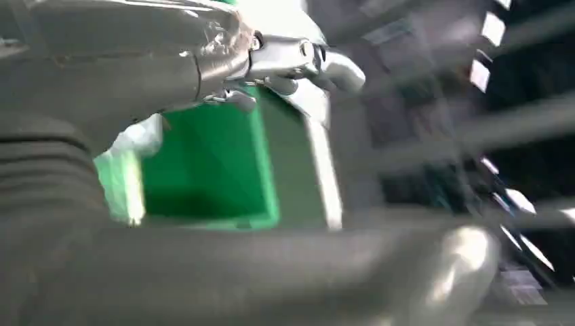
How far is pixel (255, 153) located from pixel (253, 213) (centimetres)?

6.4

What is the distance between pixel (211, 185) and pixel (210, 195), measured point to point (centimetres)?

1.1

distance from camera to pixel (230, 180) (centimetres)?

32.1

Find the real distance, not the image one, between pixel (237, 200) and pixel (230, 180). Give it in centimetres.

2.4

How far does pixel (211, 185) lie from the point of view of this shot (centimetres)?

32.3

